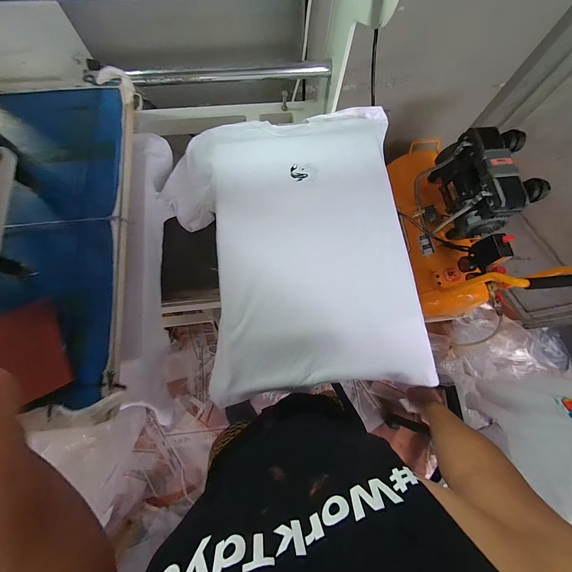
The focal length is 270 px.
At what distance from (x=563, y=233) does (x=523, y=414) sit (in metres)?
0.748

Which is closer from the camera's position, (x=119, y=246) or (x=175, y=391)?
(x=119, y=246)

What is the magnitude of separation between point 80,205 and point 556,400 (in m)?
1.068

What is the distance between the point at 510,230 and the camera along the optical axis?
1152mm

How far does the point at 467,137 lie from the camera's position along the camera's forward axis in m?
0.761

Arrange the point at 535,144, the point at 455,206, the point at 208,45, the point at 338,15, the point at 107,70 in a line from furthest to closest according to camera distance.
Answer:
1. the point at 535,144
2. the point at 455,206
3. the point at 208,45
4. the point at 338,15
5. the point at 107,70

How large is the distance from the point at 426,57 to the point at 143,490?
2.175 metres

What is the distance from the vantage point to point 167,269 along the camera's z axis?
0.608 meters

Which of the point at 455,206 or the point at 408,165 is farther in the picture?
the point at 408,165

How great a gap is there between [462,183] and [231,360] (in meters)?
0.834

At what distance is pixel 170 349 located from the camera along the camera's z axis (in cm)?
130.2

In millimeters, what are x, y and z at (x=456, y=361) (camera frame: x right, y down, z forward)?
(812, 357, 1277)

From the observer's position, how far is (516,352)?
1313mm

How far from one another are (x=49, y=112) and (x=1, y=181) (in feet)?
0.693

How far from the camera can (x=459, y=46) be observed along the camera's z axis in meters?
0.968

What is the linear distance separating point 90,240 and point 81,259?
0.034 metres

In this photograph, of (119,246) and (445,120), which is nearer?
(119,246)

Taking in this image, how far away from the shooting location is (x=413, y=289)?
547mm

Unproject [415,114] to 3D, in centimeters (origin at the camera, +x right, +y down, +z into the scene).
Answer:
(58.5, -78.0, 118.7)

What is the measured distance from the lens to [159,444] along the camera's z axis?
1.210 metres

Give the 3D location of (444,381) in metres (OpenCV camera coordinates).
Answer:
(0.741, 0.442, 1.251)

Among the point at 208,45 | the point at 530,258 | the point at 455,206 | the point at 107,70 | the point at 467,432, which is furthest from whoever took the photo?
the point at 530,258

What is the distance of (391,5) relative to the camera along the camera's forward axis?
35.1cm
